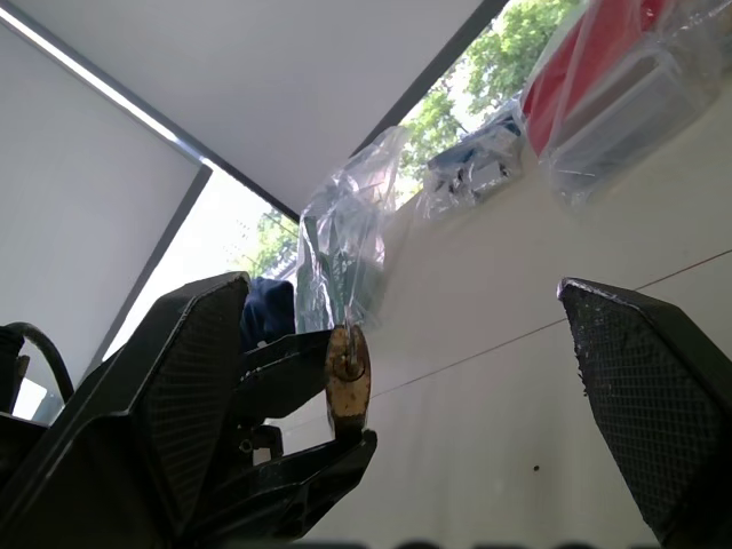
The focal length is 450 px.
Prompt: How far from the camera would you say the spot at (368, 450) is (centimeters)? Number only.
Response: 12.6

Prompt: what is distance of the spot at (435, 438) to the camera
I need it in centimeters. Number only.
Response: 30.9

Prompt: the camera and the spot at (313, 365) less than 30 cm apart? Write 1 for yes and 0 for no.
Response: 1

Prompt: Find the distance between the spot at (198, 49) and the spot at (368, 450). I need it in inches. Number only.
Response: 33.0

